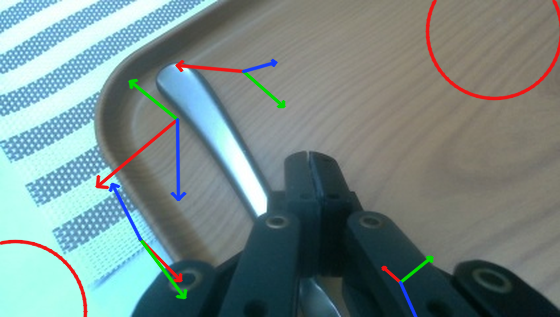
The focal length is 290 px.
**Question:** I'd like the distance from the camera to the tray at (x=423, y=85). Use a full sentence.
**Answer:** Along the camera's viewing axis, the tray at (x=423, y=85) is 12.7 cm out.

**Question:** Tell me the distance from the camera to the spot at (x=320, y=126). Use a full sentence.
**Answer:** From the viewpoint of this photo, the spot at (x=320, y=126) is 12.1 cm away.

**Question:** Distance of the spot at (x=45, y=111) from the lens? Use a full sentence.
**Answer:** The camera sees the spot at (x=45, y=111) at a depth of 12.3 cm.

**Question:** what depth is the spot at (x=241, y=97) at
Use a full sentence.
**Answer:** The z-distance from the camera to the spot at (x=241, y=97) is 12.4 cm.

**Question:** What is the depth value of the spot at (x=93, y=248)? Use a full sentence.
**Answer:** The z-distance from the camera to the spot at (x=93, y=248) is 10.7 cm.

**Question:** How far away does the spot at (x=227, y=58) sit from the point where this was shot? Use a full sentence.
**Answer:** The distance from the camera to the spot at (x=227, y=58) is 12.9 cm.

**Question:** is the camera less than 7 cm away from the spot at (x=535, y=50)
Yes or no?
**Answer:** no

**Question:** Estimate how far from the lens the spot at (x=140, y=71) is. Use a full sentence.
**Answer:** The range from the camera to the spot at (x=140, y=71) is 12.0 cm.

